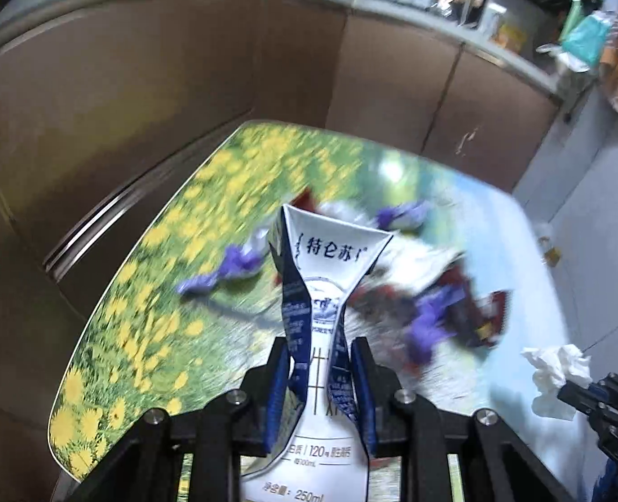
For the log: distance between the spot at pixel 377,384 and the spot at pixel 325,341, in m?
0.036
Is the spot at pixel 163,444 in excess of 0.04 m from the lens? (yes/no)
Yes.
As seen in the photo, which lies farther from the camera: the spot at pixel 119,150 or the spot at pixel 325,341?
spot at pixel 119,150
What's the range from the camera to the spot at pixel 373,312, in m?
0.220
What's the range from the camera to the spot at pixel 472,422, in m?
0.059
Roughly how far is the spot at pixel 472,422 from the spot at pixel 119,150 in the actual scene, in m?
0.488
